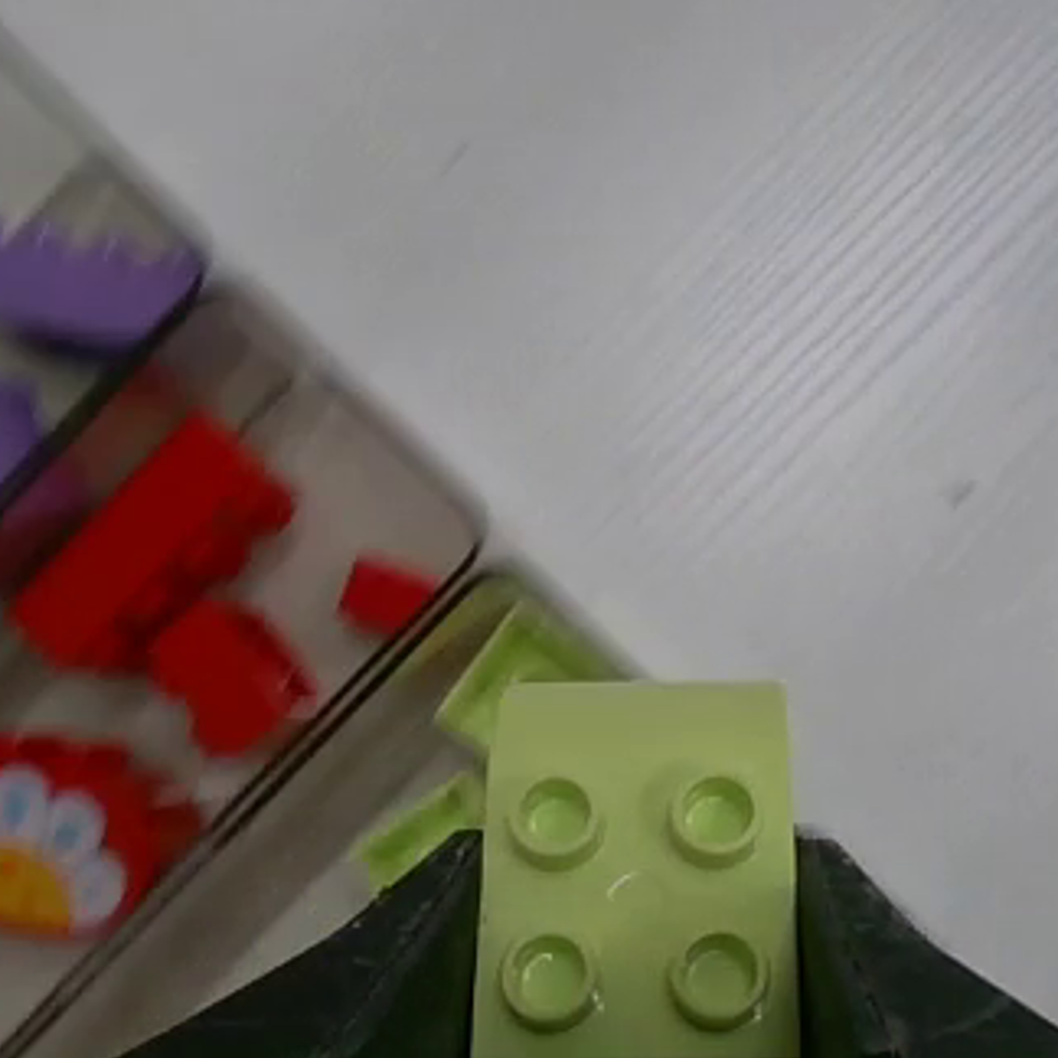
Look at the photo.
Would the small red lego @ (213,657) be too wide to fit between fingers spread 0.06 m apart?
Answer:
nope
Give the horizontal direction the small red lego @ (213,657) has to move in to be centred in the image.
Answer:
right
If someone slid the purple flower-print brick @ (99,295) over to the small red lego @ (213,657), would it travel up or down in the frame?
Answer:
down
